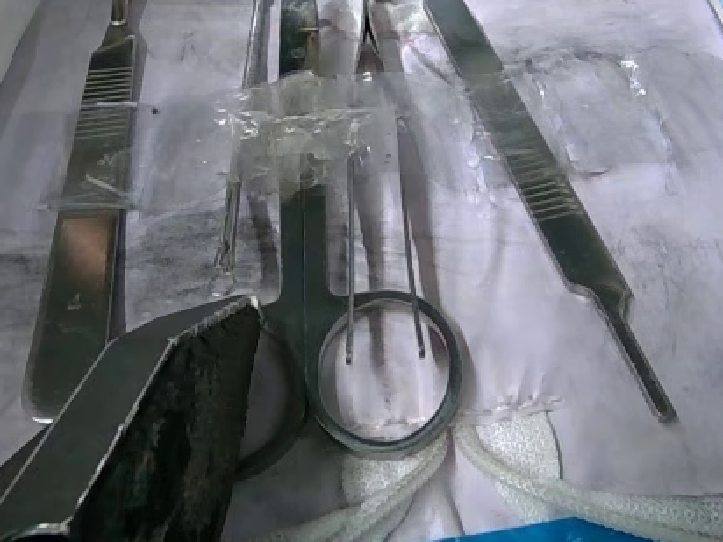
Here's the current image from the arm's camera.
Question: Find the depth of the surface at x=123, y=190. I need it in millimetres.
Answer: Depth: 134 millimetres.

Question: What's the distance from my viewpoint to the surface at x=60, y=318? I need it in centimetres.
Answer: Looks like 10.9 centimetres.

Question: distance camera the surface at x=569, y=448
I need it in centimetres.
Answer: It's about 9.2 centimetres away.

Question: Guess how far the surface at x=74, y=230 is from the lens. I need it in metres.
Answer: That's 0.124 metres.

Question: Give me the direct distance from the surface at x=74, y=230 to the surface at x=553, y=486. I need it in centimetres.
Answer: About 9.0 centimetres.

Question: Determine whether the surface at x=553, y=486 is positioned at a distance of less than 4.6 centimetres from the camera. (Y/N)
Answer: N

